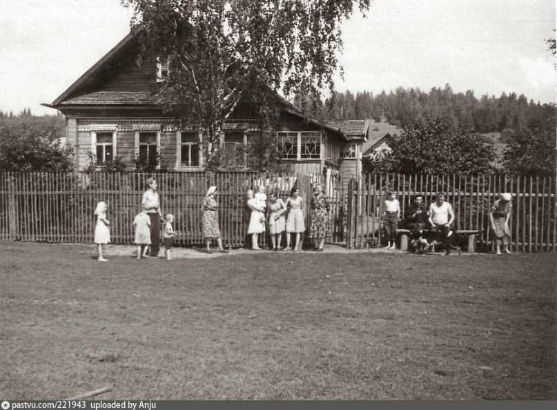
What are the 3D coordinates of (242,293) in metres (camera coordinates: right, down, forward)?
(-0.56, 1.37, 9.24)

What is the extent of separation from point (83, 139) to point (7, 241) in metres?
8.71

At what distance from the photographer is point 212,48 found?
18594mm

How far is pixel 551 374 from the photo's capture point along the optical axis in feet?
17.3

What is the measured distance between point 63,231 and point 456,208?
1056cm

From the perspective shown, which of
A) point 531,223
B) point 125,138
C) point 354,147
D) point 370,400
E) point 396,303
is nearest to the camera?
point 370,400

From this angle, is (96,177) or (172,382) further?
(96,177)

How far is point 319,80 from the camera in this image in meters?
20.1

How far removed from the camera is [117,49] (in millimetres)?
23219

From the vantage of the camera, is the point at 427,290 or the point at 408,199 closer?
the point at 427,290

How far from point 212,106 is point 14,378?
15.1m

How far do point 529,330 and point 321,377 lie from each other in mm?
3032

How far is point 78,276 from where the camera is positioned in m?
10.6

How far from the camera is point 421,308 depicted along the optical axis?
811 centimetres

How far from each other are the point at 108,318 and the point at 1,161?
41.3 feet

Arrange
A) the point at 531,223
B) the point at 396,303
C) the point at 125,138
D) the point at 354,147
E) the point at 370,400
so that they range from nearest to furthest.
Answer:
the point at 370,400 → the point at 396,303 → the point at 531,223 → the point at 125,138 → the point at 354,147

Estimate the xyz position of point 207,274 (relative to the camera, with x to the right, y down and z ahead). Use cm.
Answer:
(-133, 129, 1108)

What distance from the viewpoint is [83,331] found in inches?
263

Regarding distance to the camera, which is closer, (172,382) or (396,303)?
(172,382)

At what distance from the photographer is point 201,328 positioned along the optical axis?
22.6 ft

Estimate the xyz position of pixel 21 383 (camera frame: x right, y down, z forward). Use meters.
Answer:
(-2.14, 1.48, 4.94)

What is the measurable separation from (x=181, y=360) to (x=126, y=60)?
2034cm

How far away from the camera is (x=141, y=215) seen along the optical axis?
1330 cm
